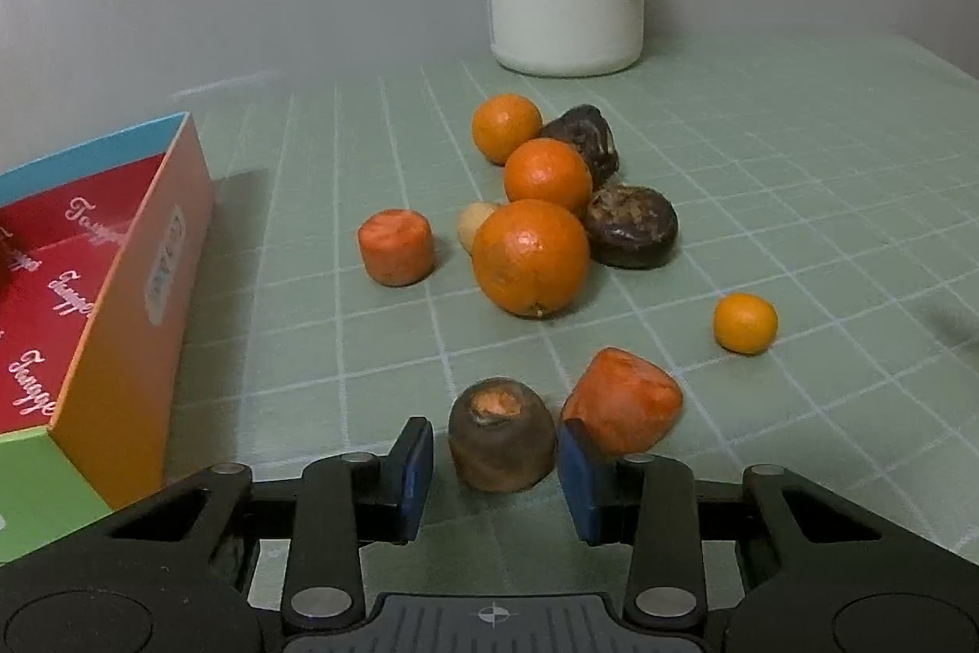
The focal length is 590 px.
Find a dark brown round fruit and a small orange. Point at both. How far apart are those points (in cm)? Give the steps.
Dark brown round fruit: pixel (583, 129), depth ≈ 28.6 cm
Small orange: pixel (505, 122), depth ≈ 30.1 cm
Offset across the image ≈ 4.0 cm
Depth offset = 30.1 - 28.6 = 1.5 cm
Distance = √(offset across the image² + depth offset²) = √(4.0² + 1.5²) = 4.3 cm
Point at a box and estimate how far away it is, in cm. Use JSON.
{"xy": [24, 342], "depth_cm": 22.2}
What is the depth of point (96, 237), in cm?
29.8
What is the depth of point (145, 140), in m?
0.284
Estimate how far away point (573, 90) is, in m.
0.416
